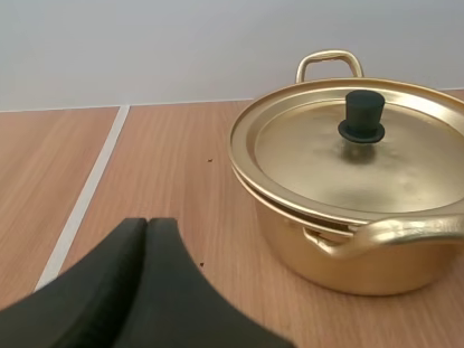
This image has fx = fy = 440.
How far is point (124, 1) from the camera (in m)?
0.447
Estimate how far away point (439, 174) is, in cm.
23.8
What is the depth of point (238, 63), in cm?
47.2
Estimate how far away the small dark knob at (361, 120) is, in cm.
27.9
